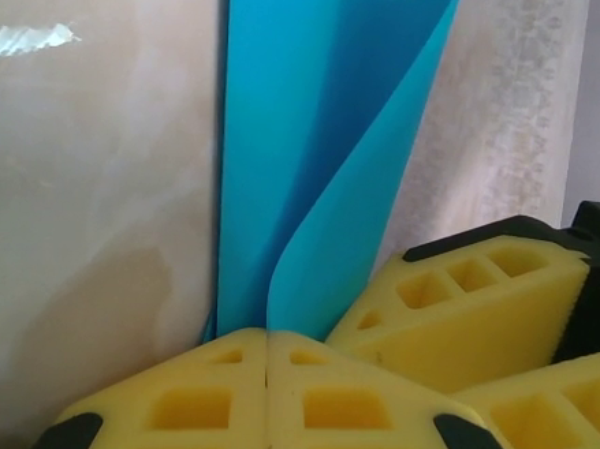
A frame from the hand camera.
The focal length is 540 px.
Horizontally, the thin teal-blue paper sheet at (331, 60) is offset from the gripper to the right.
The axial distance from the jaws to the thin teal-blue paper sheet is 3 cm.
